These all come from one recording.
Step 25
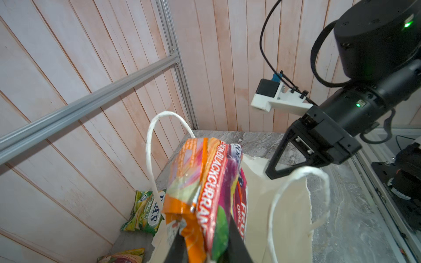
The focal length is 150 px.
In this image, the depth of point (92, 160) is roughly 40.8 cm.
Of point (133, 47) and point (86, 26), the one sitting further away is point (133, 47).
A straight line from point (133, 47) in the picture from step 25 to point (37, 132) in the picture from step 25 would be 37.9 cm long.
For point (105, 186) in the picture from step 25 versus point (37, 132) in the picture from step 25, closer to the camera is point (37, 132) in the picture from step 25.
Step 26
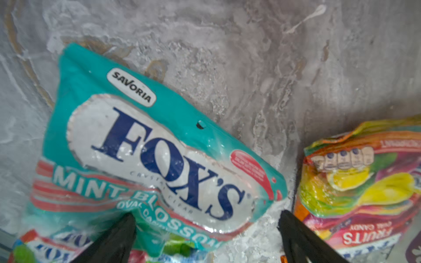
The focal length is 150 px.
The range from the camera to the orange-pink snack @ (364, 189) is 10.9 cm.
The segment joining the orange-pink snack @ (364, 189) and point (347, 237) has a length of 5.5 cm.
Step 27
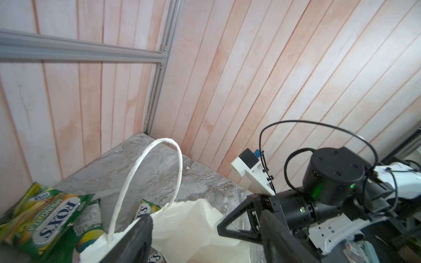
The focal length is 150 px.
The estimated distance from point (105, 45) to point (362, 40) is 81.2 cm.
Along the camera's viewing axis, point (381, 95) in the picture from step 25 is 17.1 cm out.
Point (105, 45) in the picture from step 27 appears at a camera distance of 36.9 cm.
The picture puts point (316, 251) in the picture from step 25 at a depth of 35.2 cm.
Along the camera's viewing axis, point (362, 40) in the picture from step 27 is 51.2 cm out.
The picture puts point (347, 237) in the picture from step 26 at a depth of 13.2 cm.
